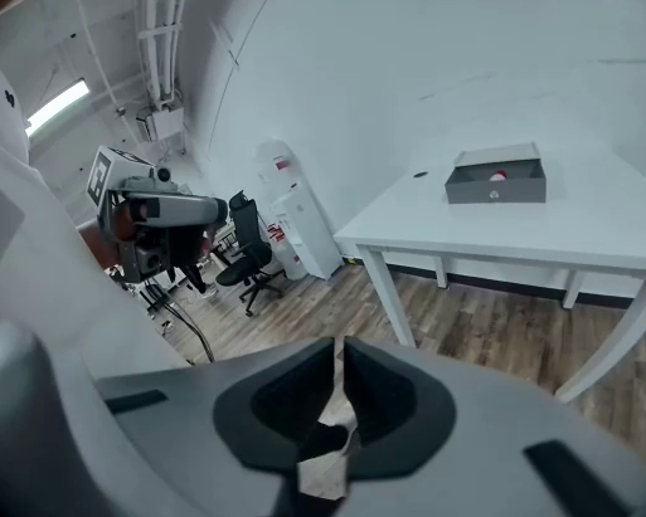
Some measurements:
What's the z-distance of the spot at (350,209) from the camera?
1.27 metres.

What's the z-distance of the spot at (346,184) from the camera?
1.14 metres.

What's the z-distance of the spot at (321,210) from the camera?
1.50 metres.

